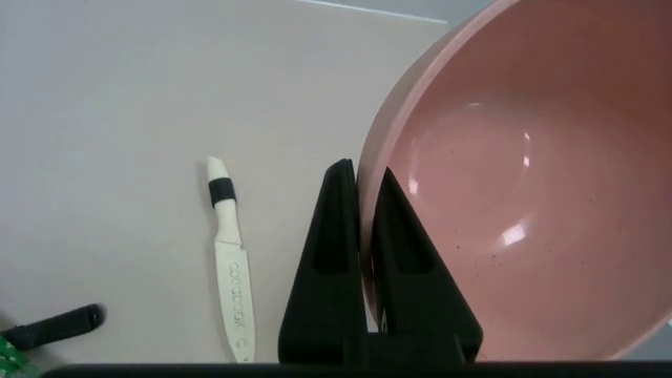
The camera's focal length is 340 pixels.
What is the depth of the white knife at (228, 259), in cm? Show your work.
Actual size ≈ 2.6 cm
Edge pixels: (215, 261), (247, 257)
Size in the image = √((247 - 215)² + (261 - 257)²) = 32 px
Depth = focal length · actual size / size in the image = 340 · 2.6 / 32 = 27.6 cm
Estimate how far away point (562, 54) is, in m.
0.126
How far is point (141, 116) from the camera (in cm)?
36.1
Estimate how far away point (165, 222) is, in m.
0.300
